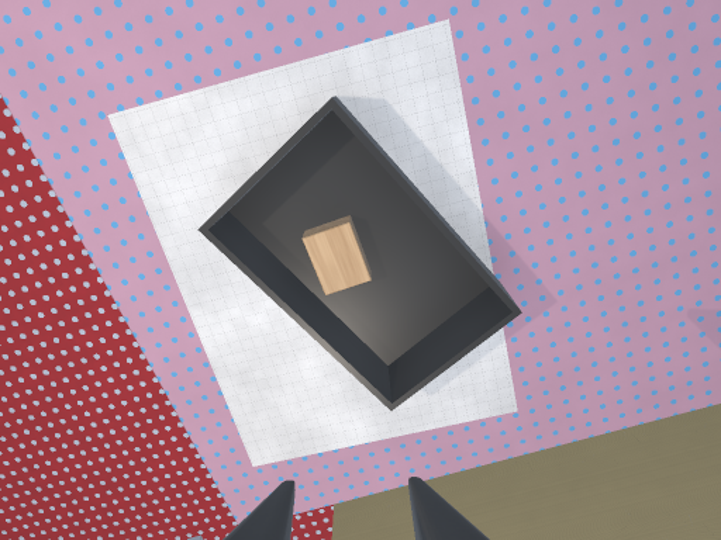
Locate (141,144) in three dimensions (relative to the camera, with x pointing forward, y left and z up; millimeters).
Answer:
(364, 161, 93)

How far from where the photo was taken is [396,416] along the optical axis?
17.61 inches

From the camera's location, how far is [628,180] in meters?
0.374

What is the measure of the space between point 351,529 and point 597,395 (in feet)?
1.689

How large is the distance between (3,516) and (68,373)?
639 mm

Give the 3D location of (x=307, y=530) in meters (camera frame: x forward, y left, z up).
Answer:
(1.660, 0.177, -0.877)

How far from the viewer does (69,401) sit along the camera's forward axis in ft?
4.867

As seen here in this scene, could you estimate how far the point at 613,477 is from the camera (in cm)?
72.2

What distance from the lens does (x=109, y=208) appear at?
1.252ft

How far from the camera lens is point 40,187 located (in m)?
1.262

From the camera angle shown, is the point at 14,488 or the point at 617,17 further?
the point at 14,488

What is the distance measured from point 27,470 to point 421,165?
178.4cm

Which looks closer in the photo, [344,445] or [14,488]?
[344,445]

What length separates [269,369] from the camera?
1.411 feet

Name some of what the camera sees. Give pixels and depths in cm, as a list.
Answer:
- bin (397,242): 38.7 cm
- block (337,255): 36.7 cm

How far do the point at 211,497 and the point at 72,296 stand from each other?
0.777 metres

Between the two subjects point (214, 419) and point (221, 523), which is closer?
point (214, 419)

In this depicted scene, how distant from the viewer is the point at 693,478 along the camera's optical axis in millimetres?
679
